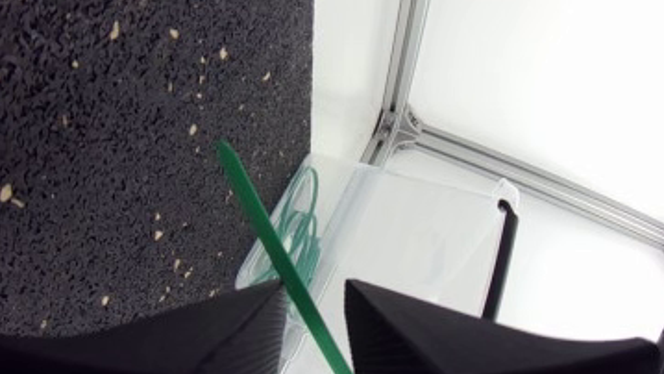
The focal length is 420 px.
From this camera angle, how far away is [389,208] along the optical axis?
1.064 feet

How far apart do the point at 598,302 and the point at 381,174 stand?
0.60m

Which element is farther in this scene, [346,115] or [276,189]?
[346,115]

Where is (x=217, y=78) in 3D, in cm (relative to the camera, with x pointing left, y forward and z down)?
(5.1, 17.9, -4.8)

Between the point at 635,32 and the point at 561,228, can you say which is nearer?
the point at 635,32

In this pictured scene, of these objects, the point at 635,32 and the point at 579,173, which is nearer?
the point at 635,32

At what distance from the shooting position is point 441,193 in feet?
1.07

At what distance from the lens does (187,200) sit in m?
0.19

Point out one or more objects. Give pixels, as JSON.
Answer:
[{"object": "tie", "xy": [270, 239]}]

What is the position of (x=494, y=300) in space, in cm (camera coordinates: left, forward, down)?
(-10.8, 25.9, 7.6)

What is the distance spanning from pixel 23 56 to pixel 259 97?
6.08 inches

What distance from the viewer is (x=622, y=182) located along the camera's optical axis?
0.69m

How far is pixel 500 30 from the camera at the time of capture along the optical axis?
597mm

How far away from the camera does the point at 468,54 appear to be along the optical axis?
65.7 cm

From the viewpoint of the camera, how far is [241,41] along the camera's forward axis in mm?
186

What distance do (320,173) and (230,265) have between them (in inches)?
4.43

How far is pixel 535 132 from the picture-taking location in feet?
2.34

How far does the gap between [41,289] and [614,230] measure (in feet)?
3.11
